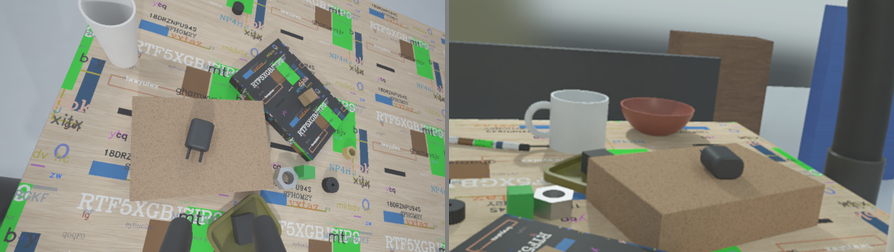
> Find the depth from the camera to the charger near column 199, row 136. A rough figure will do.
I'd say 0.31 m.
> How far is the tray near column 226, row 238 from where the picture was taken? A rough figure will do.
0.35 m or so.
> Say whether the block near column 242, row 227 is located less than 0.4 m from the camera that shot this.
Yes
